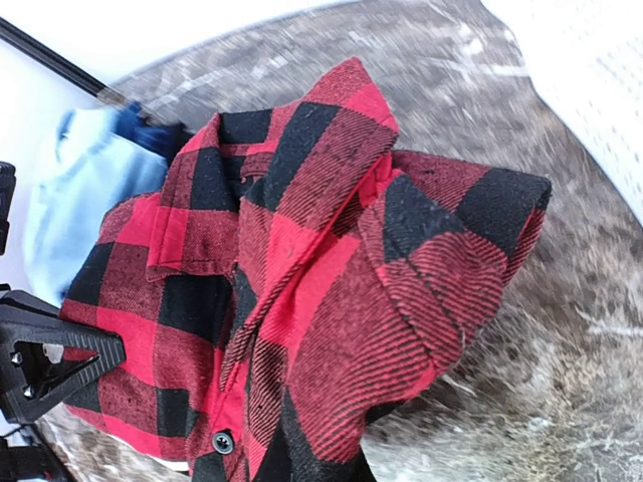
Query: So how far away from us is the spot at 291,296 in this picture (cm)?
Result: 9 cm
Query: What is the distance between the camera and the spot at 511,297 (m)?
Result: 0.20 m
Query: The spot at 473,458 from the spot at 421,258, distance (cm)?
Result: 20 cm
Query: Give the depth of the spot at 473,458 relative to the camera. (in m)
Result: 0.18 m
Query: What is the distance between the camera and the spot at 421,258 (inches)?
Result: 3 in
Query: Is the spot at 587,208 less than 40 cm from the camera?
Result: yes
